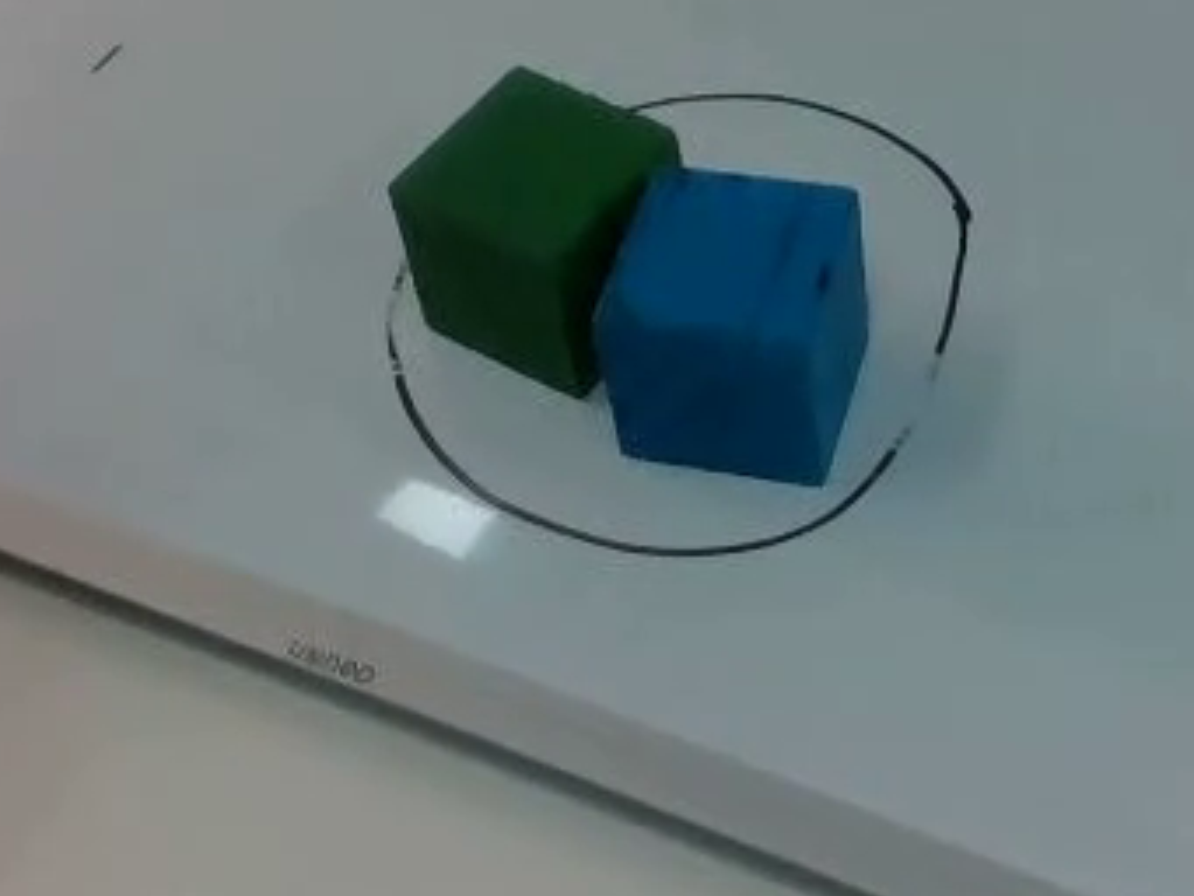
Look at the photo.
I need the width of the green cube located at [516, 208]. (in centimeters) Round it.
Approximately 5 cm.
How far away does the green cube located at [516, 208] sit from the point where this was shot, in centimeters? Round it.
Approximately 48 cm.
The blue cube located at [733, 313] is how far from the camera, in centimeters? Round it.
Approximately 45 cm.
